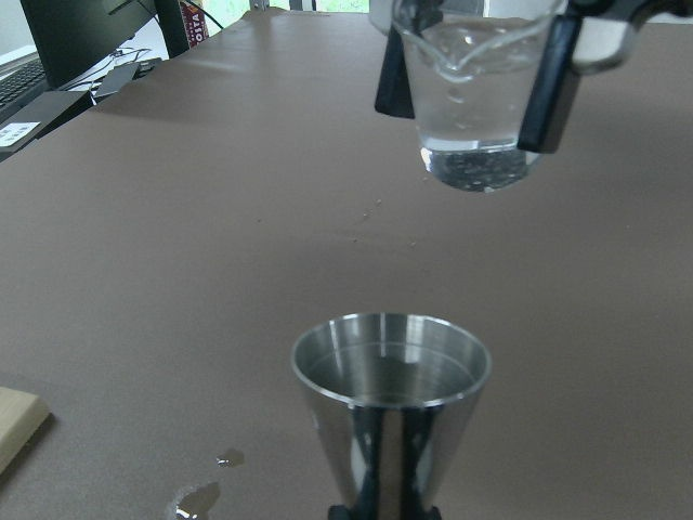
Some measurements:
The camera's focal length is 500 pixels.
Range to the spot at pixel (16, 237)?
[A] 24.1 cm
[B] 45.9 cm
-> B
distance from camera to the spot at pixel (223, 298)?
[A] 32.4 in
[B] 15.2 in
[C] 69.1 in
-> B
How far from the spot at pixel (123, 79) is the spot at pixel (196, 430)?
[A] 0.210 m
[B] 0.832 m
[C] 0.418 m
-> B
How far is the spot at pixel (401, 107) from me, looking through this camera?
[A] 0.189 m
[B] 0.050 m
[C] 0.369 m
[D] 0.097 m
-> A
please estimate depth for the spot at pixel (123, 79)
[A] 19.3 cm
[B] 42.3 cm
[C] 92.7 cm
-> C
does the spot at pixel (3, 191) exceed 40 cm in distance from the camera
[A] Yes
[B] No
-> A
